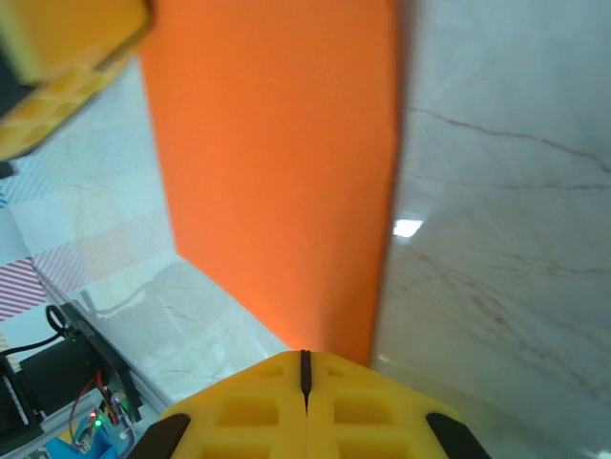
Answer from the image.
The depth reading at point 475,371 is seven centimetres.
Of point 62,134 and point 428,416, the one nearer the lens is point 428,416.
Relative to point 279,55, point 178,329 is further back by eleven centimetres.
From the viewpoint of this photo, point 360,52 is six centimetres away.
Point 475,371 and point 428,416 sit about two centimetres from each other.
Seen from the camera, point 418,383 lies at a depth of eight centimetres.
